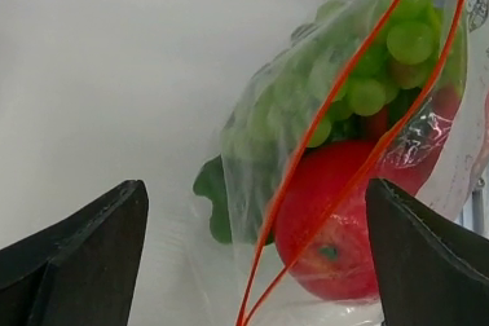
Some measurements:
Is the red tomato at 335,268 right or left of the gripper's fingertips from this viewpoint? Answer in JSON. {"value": "right"}
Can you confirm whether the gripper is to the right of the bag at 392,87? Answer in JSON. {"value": false}
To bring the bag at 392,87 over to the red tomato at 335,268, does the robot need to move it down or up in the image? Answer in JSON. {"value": "down"}
